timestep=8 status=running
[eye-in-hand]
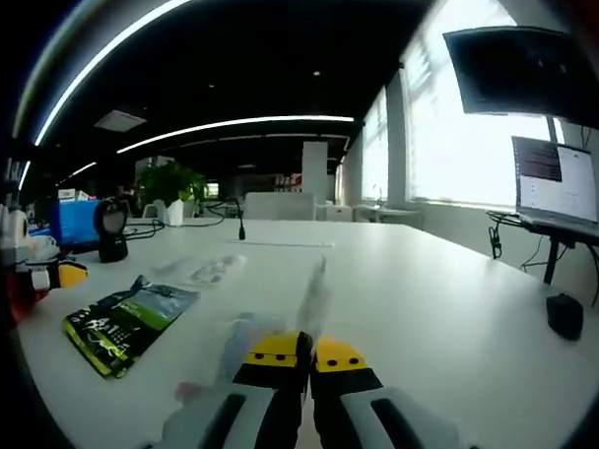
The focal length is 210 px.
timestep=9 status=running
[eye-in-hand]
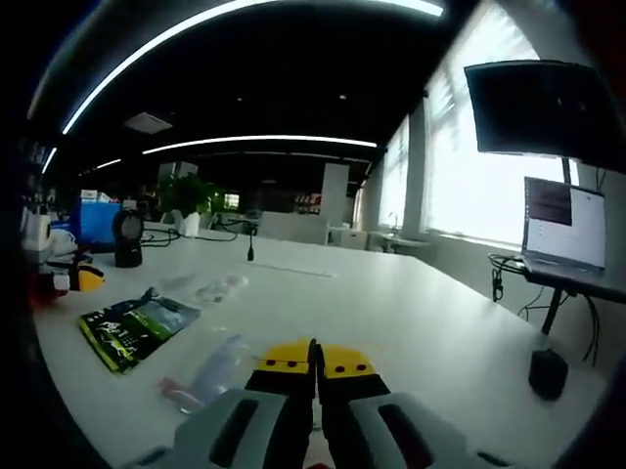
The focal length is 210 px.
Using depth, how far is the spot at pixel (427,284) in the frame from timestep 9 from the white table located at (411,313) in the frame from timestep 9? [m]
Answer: 0.24
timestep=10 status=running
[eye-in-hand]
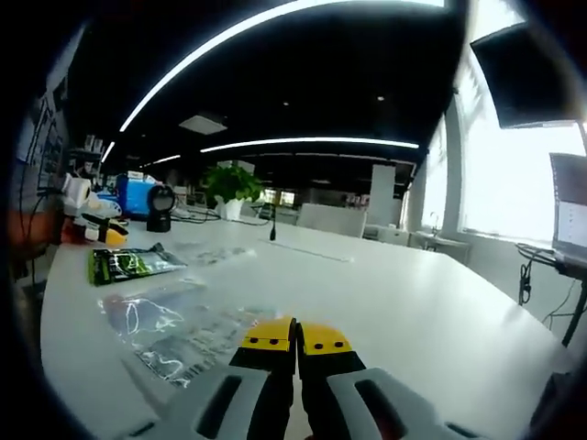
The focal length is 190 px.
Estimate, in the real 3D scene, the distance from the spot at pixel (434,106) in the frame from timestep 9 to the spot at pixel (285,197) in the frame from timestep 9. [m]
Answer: 3.91
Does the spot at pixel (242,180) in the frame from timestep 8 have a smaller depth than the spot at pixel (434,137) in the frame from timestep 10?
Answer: no
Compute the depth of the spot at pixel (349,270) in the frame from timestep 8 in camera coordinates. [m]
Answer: 0.35
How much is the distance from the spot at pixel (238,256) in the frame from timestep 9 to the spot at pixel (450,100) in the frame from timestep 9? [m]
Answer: 2.16
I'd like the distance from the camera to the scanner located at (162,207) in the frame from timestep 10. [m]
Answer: 0.45
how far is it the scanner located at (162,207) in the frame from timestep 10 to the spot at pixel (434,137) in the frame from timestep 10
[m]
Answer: 4.14
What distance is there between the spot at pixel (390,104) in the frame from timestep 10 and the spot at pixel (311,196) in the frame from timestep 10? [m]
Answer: 3.19
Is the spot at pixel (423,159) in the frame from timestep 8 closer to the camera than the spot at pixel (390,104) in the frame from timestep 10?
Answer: yes
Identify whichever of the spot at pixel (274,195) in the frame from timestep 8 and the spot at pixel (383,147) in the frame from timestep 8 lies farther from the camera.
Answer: spot at pixel (383,147) in the frame from timestep 8
